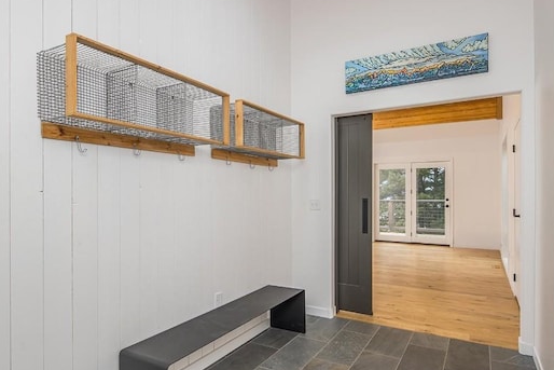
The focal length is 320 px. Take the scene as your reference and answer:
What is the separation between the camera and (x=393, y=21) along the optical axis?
3.17 m

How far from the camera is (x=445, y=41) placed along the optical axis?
2.88 metres

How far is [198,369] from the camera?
2443 millimetres

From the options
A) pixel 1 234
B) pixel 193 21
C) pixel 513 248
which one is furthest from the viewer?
pixel 513 248

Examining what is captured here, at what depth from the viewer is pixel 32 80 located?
1.64m

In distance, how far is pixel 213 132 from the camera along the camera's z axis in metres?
2.47

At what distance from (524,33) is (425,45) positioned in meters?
0.78

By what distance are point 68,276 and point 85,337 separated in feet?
1.15

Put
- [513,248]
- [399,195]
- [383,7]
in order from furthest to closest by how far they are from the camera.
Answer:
1. [399,195]
2. [513,248]
3. [383,7]

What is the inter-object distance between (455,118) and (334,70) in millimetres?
4038

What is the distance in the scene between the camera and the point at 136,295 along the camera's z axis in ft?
6.74

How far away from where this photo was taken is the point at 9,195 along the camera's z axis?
1.54 metres

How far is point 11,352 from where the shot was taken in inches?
59.9

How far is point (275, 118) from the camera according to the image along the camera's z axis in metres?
3.15

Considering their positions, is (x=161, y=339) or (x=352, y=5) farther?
(x=352, y=5)

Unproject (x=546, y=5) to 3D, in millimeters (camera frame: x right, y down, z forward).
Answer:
(1767, -1169, 2011)

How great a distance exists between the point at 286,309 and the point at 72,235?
206 centimetres

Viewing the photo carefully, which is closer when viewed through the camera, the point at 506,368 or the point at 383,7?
the point at 506,368

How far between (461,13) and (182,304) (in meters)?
3.38

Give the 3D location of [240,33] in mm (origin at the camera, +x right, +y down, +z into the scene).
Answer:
(-318, -1376, 3041)

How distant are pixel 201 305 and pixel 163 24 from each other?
6.69 feet

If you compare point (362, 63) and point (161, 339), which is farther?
point (362, 63)

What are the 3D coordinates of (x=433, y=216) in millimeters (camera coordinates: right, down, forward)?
(4110, 821, 8083)
